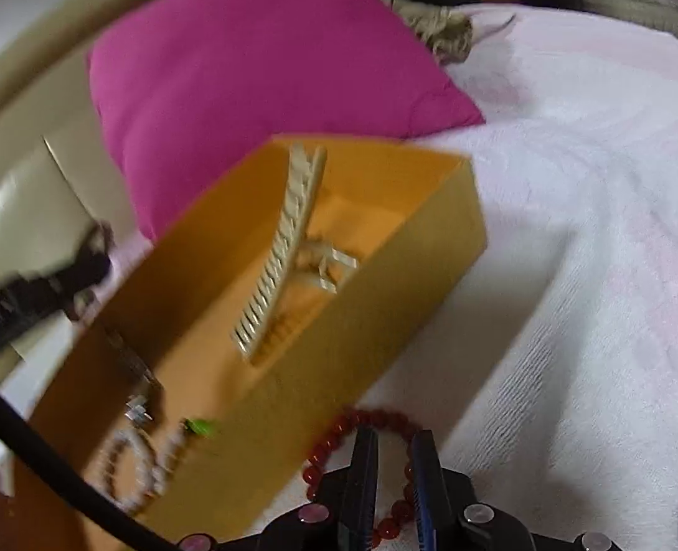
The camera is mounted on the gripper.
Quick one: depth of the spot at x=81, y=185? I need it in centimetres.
40.7 centimetres
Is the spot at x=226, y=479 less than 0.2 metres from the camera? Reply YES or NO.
YES
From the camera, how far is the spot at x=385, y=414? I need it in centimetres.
16.9 centimetres
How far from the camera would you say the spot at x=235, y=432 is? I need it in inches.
5.3 inches
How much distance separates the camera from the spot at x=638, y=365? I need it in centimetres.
13.5 centimetres
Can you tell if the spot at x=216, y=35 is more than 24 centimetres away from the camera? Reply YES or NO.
YES
